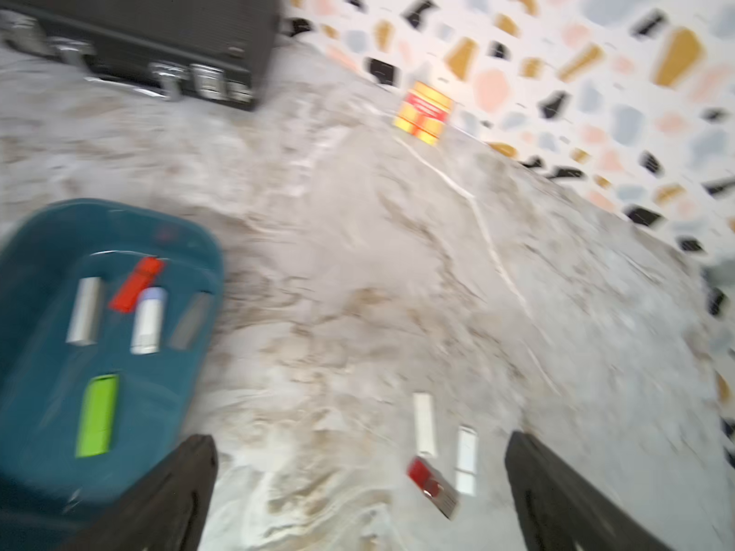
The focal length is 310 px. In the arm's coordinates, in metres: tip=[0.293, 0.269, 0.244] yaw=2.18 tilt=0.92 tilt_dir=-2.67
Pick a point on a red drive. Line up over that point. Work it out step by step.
Red drive: pixel (426, 477)
Going straight down, the gripper lands at: (320, 437)
Offset right in the image: about 0.106 m
Offset up in the image: about -0.033 m
Image right, in the arm's axes = (cos(yaw), sin(yaw)) = (cos(2.18), sin(2.18)) = (-0.572, 0.820)
Image up, in the arm's axes = (-sin(yaw), cos(yaw)) = (-0.820, -0.572)
Move = offset right * image right + offset up * image up = 0.106 * (-0.572, 0.820) + (-0.033) * (-0.820, -0.572) = (-0.034, 0.106) m
Target = tip + move = (0.293, 0.269) + (-0.034, 0.106) = (0.259, 0.375) m
Length of the move = sqrt((-0.034)^2 + 0.106^2) = 0.111 m
Lined up before moving (within 0.02 m)? 0.111 >= 0.02, so no
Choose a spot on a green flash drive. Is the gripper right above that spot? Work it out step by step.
Green flash drive: pixel (98, 402)
Going straight down, the gripper lands at: (320, 437)
Offset right in the image: about -0.196 m
Offset up in the image: about 0.022 m
Image right, in the arm's axes = (cos(yaw), sin(yaw)) = (cos(2.18), sin(2.18)) = (-0.572, 0.820)
Image up, in the arm's axes = (-sin(yaw), cos(yaw)) = (-0.820, -0.572)
Move = offset right * image right + offset up * image up = -0.196 * (-0.572, 0.820) + 0.022 * (-0.820, -0.572) = (0.094, -0.173) m
Target = tip + move = (0.293, 0.269) + (0.094, -0.173) = (0.387, 0.096) m
Length of the move = sqrt(0.094^2 + (-0.173)^2) = 0.197 m
Lined up (within 0.02 m)? 0.197 >= 0.02, so no
